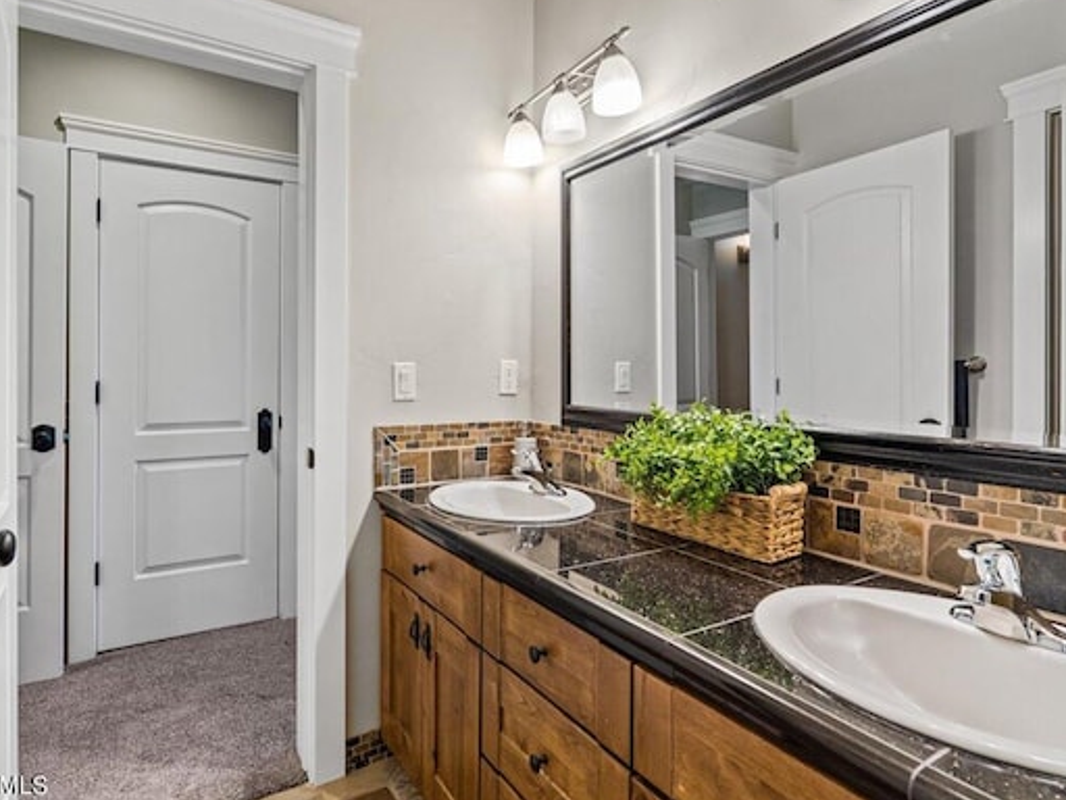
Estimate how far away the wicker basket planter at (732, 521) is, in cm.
129.5
